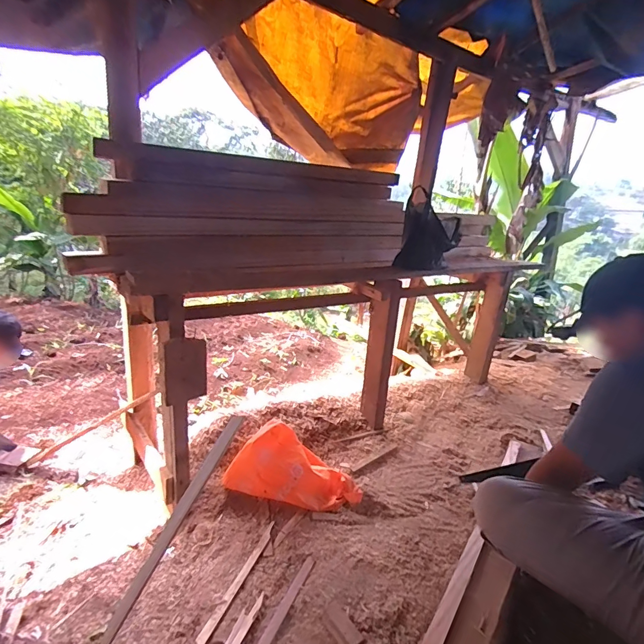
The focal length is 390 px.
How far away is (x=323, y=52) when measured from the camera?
2043 millimetres

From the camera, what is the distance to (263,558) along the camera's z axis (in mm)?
1098

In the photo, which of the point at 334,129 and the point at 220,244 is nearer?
the point at 220,244

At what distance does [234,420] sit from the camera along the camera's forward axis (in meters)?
1.477

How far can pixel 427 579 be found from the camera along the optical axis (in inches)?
41.45

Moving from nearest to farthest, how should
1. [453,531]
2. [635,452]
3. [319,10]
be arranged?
1. [635,452]
2. [453,531]
3. [319,10]

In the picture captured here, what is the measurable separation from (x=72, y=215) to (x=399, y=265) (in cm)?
118.0

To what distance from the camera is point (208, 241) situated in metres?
1.355

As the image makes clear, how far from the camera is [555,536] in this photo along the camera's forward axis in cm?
83.1

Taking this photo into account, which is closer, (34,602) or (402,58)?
(34,602)

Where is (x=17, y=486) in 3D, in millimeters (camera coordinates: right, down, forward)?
(-1426, 770, 1844)

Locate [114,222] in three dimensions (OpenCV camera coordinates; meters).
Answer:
(-0.596, -0.285, 1.132)

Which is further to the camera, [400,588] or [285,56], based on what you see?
[285,56]

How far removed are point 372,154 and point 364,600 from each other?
1970mm

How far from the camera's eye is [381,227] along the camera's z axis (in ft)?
5.926

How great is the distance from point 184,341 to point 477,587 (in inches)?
38.22

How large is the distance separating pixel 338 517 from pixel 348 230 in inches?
44.52

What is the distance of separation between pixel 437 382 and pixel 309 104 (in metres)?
1.654

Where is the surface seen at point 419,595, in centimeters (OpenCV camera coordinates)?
(24.8, 69.8, 100.5)

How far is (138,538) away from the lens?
1193 mm

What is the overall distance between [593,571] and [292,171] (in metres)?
1.575

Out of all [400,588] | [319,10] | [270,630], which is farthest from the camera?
[319,10]

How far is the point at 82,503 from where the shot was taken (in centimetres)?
155.8
